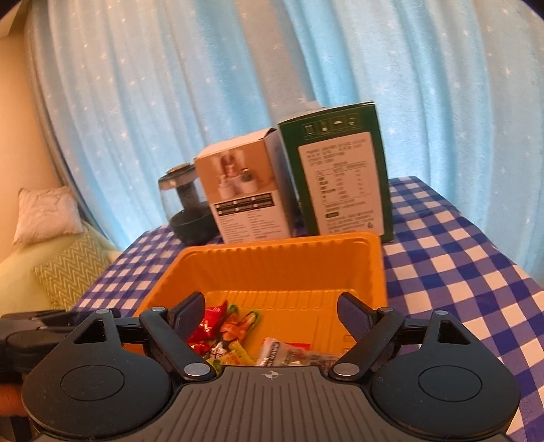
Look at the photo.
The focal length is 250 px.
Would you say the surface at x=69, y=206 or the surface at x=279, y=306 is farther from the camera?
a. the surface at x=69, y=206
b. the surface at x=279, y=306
a
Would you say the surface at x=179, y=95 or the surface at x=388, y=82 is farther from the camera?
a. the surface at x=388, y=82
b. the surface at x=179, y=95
b
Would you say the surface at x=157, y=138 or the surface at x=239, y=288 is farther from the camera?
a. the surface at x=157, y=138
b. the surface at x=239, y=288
a
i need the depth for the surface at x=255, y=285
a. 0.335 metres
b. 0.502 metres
a
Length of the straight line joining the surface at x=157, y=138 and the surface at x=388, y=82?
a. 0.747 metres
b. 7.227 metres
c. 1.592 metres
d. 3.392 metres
a
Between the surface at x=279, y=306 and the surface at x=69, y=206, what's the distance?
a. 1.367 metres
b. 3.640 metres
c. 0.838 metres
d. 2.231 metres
a
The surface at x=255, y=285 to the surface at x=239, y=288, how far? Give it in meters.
0.027 metres
